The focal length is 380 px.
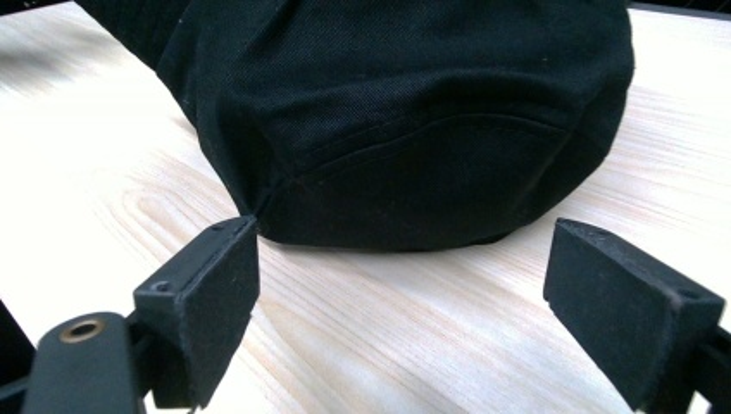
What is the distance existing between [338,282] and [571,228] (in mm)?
101

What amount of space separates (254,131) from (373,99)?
44 mm

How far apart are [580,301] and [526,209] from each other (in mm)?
82

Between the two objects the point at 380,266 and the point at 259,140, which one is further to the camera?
the point at 380,266

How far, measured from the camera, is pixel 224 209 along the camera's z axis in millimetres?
203

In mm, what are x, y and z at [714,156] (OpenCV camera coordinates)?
(207, -31, 219)

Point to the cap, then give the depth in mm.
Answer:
(406, 121), 123 mm

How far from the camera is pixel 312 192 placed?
141 mm

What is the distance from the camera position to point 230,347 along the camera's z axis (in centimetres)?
8.0

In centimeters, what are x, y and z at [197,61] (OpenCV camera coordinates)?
(-6.4, -5.7, 14.4)

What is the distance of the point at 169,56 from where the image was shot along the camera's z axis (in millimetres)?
151

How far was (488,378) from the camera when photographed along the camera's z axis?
13.4 centimetres

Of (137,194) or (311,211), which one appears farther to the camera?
(137,194)

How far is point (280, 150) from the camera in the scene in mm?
132

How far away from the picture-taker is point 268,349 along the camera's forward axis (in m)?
0.14

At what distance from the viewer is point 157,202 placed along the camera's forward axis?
8.25 inches

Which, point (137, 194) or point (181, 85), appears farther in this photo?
point (137, 194)

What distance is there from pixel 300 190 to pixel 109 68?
326 mm
